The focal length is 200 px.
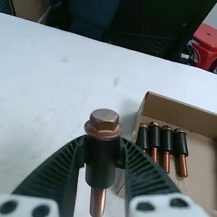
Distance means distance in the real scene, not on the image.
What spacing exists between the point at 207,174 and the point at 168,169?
60mm

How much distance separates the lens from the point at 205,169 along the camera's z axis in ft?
0.98

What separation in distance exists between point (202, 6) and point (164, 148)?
37.0cm

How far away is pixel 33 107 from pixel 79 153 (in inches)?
8.65

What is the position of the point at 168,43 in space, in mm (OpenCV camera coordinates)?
(164, -177, 566)

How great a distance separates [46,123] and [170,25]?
40.9 centimetres

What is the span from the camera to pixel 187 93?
40.3 centimetres

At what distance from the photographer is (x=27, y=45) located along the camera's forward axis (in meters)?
0.41

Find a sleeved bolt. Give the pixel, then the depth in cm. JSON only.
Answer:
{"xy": [103, 155], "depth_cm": 12.0}

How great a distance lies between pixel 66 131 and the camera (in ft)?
0.97

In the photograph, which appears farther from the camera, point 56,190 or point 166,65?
point 166,65

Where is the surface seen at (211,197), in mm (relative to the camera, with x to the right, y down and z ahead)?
(133, 116, 273)

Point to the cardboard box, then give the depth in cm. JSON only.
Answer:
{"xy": [188, 110], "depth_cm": 31.8}

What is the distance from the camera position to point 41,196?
0.271 feet

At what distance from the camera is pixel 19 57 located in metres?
0.38

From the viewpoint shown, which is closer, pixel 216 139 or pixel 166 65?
pixel 216 139

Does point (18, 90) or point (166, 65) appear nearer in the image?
point (18, 90)

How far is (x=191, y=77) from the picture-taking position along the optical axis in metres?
0.44

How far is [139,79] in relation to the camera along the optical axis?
0.41m
